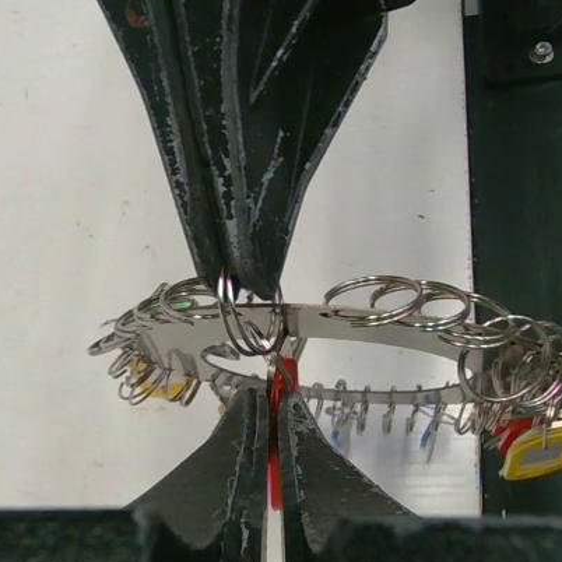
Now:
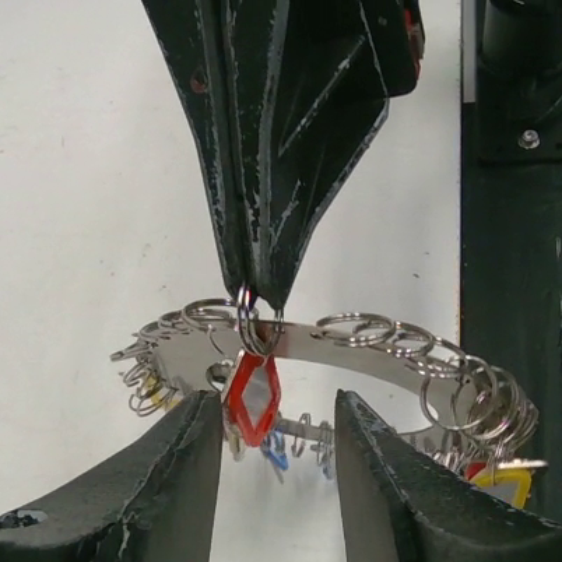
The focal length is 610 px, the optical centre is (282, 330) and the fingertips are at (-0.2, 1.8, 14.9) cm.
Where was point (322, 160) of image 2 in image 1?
[309, 100]
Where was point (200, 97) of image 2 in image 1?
[140, 32]
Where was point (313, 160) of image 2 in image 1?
[298, 101]
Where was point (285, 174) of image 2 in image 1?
[263, 123]
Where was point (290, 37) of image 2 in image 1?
out of view
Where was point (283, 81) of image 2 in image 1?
[247, 0]
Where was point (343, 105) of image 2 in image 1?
[328, 27]
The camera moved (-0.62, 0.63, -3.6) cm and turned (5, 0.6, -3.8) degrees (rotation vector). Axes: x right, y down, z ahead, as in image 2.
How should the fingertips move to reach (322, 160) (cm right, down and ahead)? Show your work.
Match in image 1: (309, 100)
Lens distortion: small
Without the rotation = (309, 100) rotated by (-5, -0.6, 3.8) degrees = (315, 161)
Shift in x = 315 - 322 = -7 px, too small to triangulate
Estimated depth ≈ 19.0 cm
Right of the camera = (x - centre x) · depth / focal length = (322 - 282) · 19.0 / 610 = 1.2 cm
Down from the camera = (y - centre y) · depth / focal length = (160 - 330) · 19.0 / 610 = -5.3 cm
From the fingertips = (right, down, depth) - fingertips = (1.2, -5.3, 19.0) - (-0.2, 1.8, 14.9) = (1.4, -7.1, 4.1) cm
Between the fingers? no
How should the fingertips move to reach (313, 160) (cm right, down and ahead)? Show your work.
Match in image 1: (298, 101)
Lens distortion: small
Without the rotation = (298, 101) rotated by (-5, -0.6, 3.8) degrees = (304, 161)
Shift in x = 304 - 313 = -9 px, too small to triangulate
Estimated depth ≈ 18.7 cm
Right of the camera = (x - centre x) · depth / focal length = (313 - 282) · 18.7 / 610 = 1.0 cm
Down from the camera = (y - centre y) · depth / focal length = (160 - 330) · 18.7 / 610 = -5.2 cm
From the fingertips = (right, down, depth) - fingertips = (1.0, -5.2, 18.7) - (-0.2, 1.8, 14.9) = (1.2, -7.0, 3.8) cm
Between the fingers? no
